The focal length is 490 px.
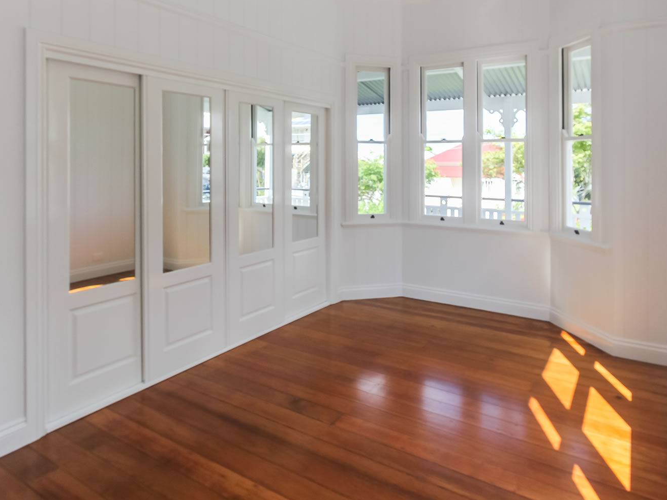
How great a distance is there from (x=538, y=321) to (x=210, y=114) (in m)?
3.66

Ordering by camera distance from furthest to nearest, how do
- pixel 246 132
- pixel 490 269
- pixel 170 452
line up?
pixel 490 269 → pixel 246 132 → pixel 170 452

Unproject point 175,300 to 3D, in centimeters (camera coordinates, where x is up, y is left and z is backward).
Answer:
(-37, 115, -365)

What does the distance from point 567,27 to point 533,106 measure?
750mm

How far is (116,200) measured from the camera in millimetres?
3253

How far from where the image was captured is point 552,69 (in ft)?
14.8

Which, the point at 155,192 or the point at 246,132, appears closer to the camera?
the point at 155,192

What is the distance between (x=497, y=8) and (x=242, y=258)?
362 cm

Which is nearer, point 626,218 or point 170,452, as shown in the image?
point 170,452

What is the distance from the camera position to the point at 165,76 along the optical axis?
3483mm

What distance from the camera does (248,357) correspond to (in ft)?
13.1

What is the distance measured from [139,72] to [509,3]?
3.69 m

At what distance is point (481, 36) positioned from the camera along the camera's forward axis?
16.6 ft

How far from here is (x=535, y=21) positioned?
186 inches

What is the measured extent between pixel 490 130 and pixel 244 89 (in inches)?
102

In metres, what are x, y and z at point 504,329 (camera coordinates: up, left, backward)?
(-0.77, -1.65, -4.61)

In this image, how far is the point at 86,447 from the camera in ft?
8.92

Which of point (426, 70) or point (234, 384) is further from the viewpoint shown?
point (426, 70)

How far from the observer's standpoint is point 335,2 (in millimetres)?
5330

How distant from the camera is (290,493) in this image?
227 cm

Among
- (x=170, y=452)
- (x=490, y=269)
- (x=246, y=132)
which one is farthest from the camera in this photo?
(x=490, y=269)

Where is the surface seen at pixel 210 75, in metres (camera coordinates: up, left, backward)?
(1.33, 0.93, -3.79)

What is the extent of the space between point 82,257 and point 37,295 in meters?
0.35
